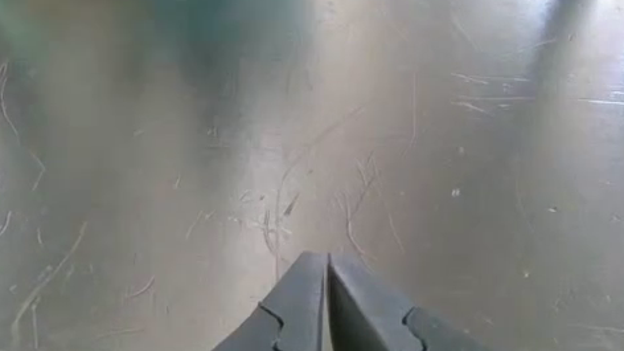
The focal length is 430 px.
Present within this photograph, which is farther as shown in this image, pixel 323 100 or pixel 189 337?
pixel 323 100

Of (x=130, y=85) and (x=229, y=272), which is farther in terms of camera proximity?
(x=130, y=85)

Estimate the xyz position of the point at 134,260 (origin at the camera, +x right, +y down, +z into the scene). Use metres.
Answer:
(-0.074, 0.035, 0.171)

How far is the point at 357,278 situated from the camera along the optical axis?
88 millimetres

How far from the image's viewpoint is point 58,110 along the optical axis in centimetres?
22.5

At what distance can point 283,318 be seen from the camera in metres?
0.07

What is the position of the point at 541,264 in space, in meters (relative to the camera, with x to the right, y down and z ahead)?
(0.090, 0.035, 0.172)

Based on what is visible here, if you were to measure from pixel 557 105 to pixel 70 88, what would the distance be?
26.2cm

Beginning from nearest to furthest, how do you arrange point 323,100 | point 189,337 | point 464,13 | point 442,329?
point 442,329, point 189,337, point 323,100, point 464,13

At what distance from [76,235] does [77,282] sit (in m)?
0.02

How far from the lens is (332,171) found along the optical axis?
0.20 m

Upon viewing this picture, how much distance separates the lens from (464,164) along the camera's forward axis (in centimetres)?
20.3

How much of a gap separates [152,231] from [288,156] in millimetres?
71

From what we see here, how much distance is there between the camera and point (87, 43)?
0.26 meters

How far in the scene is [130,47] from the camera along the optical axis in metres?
0.26

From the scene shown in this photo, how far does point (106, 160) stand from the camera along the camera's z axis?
0.20 metres

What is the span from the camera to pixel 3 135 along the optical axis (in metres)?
0.21

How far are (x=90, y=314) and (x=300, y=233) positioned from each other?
0.291ft

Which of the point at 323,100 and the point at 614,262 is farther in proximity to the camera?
the point at 323,100

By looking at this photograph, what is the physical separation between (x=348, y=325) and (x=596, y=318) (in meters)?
0.13

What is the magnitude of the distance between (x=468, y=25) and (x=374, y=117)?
9.9 cm

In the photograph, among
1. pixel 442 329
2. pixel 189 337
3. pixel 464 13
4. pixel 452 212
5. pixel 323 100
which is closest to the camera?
pixel 442 329

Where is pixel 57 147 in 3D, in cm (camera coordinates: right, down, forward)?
(-12.9, -1.4, 20.9)
